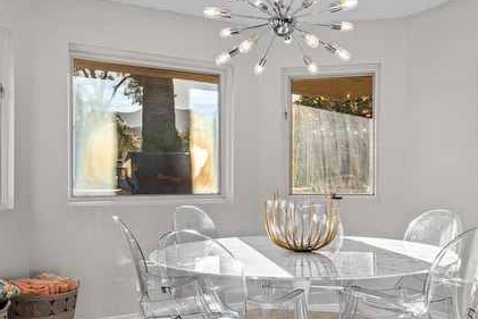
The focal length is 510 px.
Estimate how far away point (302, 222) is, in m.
2.332
